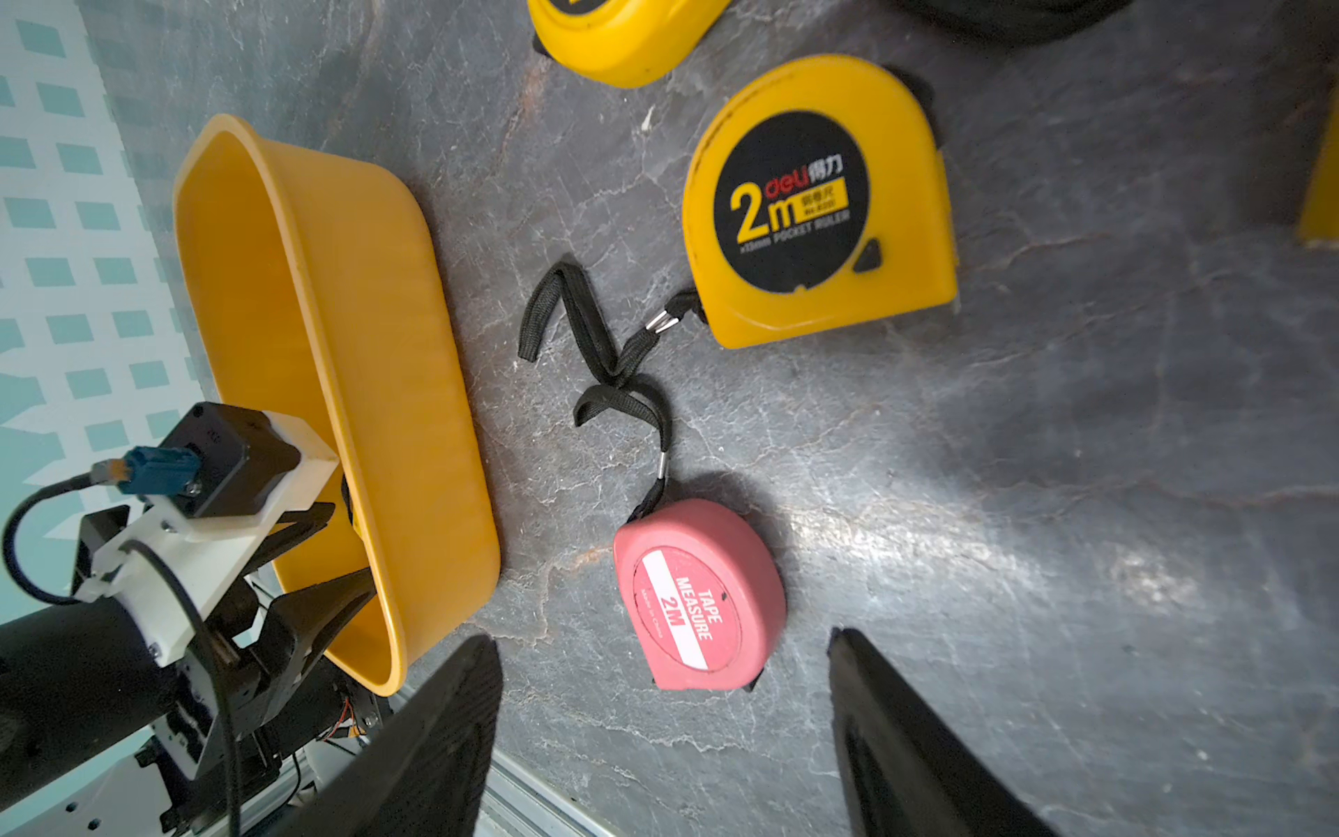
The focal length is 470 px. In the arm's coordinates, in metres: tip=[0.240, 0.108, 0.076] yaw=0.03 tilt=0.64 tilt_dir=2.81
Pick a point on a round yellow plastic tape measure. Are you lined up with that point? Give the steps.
Round yellow plastic tape measure: at (816, 196)
Spot straight below the gripper: (789, 524)
Offset right in the picture ≈ 0.011 m
Offset up in the picture ≈ 0.088 m
Picture right, in the arm's axes = (cos(yaw), sin(yaw)) = (cos(0.03), sin(0.03)) = (1.000, 0.030)
Picture up, in the arm's axes = (-sin(yaw), cos(yaw)) = (-0.030, 1.000)
Move = offset right × picture right + offset up × picture up = 0.011 × (1.000, 0.030) + 0.088 × (-0.030, 1.000) = (0.008, 0.088) m
Goal = tip + move = (0.240, 0.108) + (0.008, 0.088) = (0.248, 0.196) m
Distance to move = √(0.008² + 0.088²) = 0.088 m
Lined up (within 0.02 m)? 0.088 ≥ 0.02, so no
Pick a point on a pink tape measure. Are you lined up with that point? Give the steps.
Pink tape measure: at (699, 579)
Spot straight below the gripper: (789, 524)
Offset right in the picture ≈ -0.022 m
Offset up in the picture ≈ -0.017 m
Picture right, in the arm's axes = (cos(yaw), sin(yaw)) = (cos(0.03), sin(0.03)) = (1.000, 0.030)
Picture up, in the arm's axes = (-sin(yaw), cos(yaw)) = (-0.030, 1.000)
Move = offset right × picture right + offset up × picture up = -0.022 × (1.000, 0.030) + (-0.017) × (-0.030, 1.000) = (-0.021, -0.018) m
Goal = tip + move = (0.240, 0.108) + (-0.021, -0.018) = (0.219, 0.090) m
Distance to move = √((-0.021)² + (-0.018)²) = 0.028 m
Lined up (within 0.02 m)? 0.028 ≥ 0.02, so no
